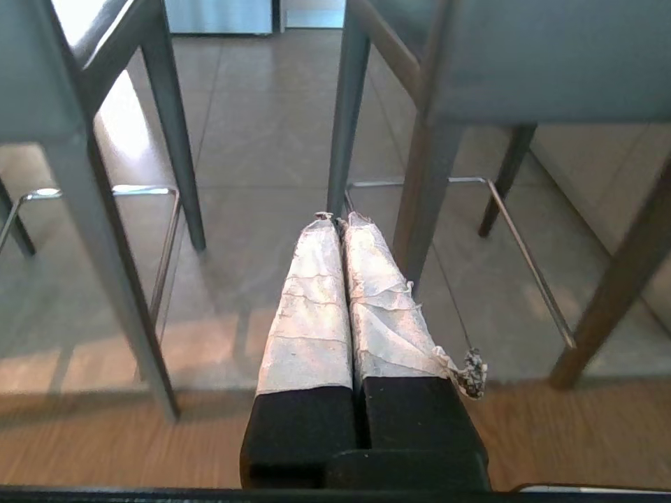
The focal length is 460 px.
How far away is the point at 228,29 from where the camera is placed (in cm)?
192.5

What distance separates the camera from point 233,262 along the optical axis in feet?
3.318

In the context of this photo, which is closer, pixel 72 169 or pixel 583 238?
pixel 72 169

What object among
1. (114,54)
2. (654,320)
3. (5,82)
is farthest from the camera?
(654,320)

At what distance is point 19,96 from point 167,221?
76.9cm

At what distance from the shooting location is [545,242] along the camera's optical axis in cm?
114.2

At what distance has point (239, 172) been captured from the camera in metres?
1.256

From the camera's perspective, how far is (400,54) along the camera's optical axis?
0.503 m

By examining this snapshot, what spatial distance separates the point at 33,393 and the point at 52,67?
0.647 m

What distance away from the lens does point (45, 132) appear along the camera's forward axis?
36.4cm

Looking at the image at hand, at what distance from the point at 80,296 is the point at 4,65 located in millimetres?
688

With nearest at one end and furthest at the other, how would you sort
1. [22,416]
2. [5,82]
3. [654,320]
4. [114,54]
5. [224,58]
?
[5,82]
[114,54]
[22,416]
[654,320]
[224,58]

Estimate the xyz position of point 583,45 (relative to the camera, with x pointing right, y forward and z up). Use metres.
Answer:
(0.212, 0.409, 0.177)

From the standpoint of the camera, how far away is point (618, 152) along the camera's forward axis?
3.358 feet

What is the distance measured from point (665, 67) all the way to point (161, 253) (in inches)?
36.11

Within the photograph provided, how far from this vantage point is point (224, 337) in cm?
86.9

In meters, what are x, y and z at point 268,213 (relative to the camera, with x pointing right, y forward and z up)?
(-0.172, 1.139, 0.096)

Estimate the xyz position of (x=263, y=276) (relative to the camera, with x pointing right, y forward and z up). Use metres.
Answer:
(-0.160, 0.988, -0.055)

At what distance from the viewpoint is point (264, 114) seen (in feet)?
4.870

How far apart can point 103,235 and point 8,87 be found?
0.532ft

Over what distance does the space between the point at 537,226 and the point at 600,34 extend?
83.6cm

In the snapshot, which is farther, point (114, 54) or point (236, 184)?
point (236, 184)

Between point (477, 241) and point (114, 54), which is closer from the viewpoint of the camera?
point (114, 54)
